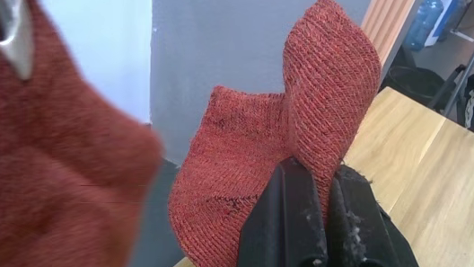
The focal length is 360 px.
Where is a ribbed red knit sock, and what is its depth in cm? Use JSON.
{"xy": [249, 132], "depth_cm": 12.1}
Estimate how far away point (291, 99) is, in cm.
9.2
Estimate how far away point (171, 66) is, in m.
0.996
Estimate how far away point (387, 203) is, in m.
0.328
